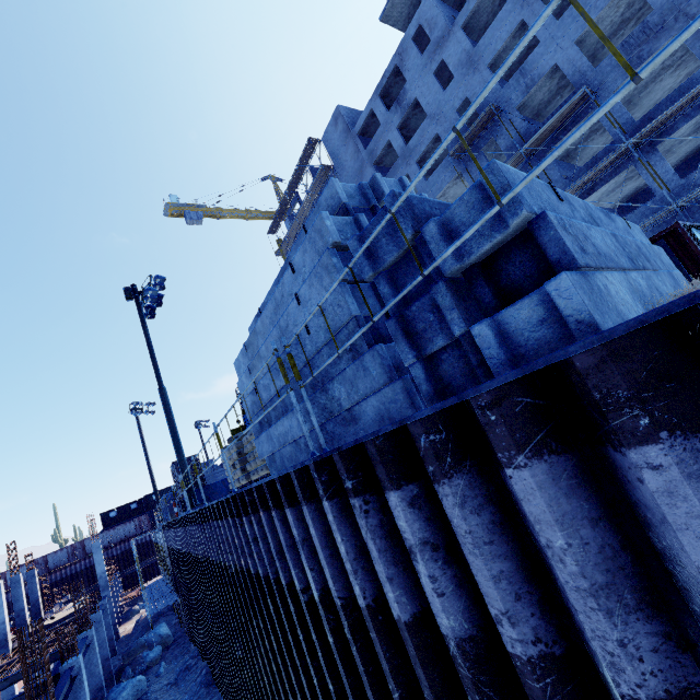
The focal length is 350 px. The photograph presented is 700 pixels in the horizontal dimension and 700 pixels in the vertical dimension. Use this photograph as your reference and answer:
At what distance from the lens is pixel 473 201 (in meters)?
2.12

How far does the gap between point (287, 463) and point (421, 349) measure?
3719 millimetres

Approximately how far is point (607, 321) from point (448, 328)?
33.7 inches

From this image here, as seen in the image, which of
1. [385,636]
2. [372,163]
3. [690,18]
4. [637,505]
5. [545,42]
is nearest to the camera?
[637,505]

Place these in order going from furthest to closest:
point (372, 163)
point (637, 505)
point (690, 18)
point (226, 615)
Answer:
point (372, 163) > point (690, 18) > point (226, 615) > point (637, 505)

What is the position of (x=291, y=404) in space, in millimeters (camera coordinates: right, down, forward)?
(-829, 767, 4961)

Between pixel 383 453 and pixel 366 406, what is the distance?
1.20 meters

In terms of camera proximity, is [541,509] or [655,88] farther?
[655,88]

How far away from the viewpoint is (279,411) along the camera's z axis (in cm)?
536

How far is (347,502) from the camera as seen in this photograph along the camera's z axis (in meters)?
3.01

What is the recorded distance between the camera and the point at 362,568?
2.90 metres

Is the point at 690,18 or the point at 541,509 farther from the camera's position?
the point at 690,18

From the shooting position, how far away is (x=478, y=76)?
81.4ft

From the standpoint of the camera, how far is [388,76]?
102ft

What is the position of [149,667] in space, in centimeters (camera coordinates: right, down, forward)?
(-1090, 1725, 1900)

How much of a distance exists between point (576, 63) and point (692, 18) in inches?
194

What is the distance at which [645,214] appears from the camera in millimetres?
19078

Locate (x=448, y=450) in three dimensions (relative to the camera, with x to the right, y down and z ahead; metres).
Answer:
(0.54, 0.55, 1.91)

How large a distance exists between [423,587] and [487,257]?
2.13 meters

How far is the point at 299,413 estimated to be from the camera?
393cm

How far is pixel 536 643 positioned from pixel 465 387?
52.6 inches

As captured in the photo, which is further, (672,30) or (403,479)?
(672,30)

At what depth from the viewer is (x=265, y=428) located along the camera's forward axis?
598cm
